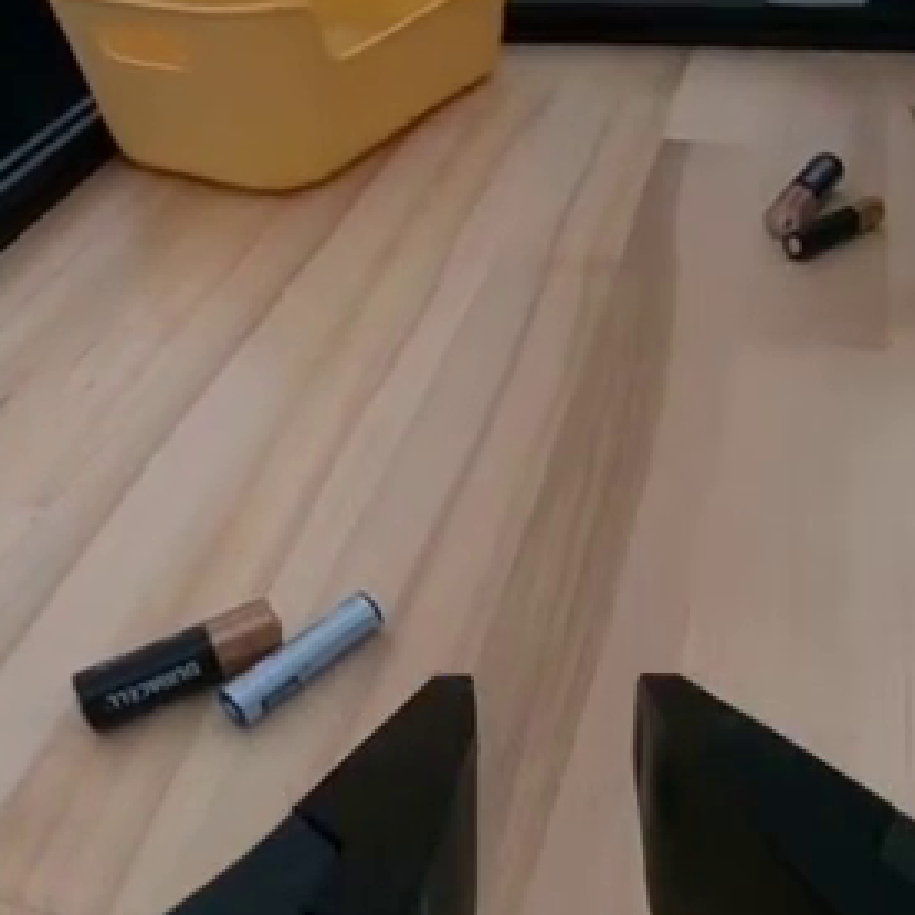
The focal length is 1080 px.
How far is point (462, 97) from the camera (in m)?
0.515
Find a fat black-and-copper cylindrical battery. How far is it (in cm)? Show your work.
Location: (210, 654)
Edge pixels: (80, 706), (275, 623)
Size in the image = √((275 - 80)² + (706 - 623)²) = 212 px
Real size ≈ 4.8 cm
Depth = focal length × real size / size in the image = 1080 × 4.8 / 212 = 24.5 cm
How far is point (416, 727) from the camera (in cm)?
9.0
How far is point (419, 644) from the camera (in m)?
0.261
